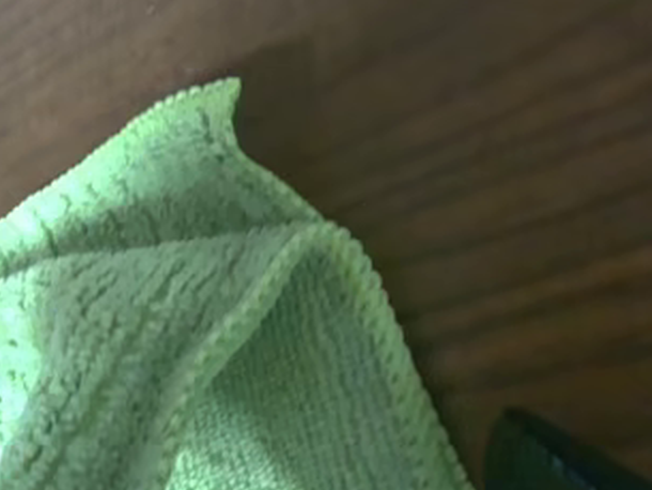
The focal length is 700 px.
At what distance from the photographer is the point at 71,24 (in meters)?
0.143

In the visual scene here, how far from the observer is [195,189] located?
12.3 cm

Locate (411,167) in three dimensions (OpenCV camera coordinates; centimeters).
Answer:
(1.3, -1.3, 11.7)

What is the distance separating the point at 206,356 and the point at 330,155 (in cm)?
4.3

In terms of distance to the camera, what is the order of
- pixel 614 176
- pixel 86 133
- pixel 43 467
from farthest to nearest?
1. pixel 86 133
2. pixel 614 176
3. pixel 43 467

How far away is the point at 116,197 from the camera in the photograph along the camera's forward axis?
131 mm

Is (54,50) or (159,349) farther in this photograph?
(54,50)

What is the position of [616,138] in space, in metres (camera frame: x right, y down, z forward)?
(0.040, -0.015, 0.107)

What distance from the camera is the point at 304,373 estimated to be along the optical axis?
11.1 cm

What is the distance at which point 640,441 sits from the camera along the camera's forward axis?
0.342 feet

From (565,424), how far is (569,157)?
0.038 meters

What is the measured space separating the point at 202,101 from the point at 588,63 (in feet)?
0.202

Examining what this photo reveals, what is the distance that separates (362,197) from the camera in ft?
0.390

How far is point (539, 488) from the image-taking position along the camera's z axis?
0.084 metres

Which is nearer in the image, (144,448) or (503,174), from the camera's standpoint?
(144,448)

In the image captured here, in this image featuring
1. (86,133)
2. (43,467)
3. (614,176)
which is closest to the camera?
(43,467)

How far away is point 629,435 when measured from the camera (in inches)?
4.12

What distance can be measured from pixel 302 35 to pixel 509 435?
7.4 centimetres

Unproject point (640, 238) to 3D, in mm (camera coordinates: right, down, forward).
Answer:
(42, -1, 106)

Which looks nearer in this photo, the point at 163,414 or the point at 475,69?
the point at 163,414

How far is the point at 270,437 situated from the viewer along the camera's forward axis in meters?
0.112

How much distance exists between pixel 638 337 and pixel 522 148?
31 millimetres
